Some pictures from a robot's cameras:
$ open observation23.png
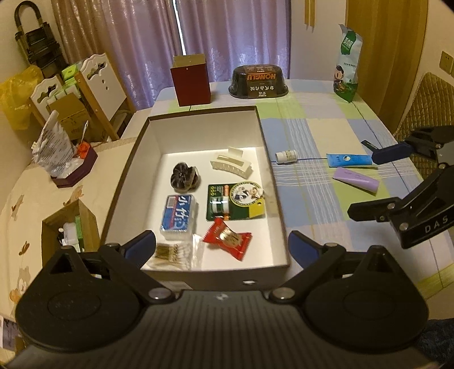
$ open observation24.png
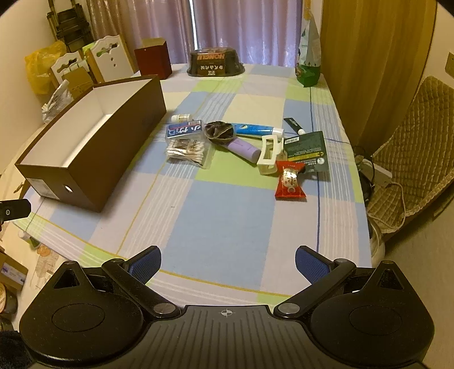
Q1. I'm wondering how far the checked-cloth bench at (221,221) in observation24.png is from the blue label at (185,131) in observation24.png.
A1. It comes to 21.8 centimeters.

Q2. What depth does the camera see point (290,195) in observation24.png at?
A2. I'd estimate 34.0 centimeters.

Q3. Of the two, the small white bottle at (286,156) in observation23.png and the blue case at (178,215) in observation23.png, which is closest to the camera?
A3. It's the blue case.

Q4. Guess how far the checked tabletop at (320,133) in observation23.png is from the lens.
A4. About 53.3 centimeters from the camera.

